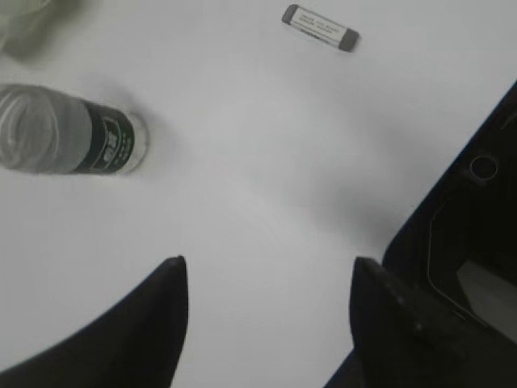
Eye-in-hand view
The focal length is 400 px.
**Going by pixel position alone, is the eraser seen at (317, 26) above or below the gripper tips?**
above

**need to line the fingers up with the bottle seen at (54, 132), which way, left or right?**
left

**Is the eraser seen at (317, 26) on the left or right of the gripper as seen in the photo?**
right

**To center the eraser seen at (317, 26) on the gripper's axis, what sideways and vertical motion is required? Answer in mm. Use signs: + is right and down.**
41, -75

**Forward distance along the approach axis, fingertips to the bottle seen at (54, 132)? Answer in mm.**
151

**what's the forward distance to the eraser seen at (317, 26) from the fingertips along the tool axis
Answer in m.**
0.232

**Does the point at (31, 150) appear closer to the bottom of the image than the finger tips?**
no

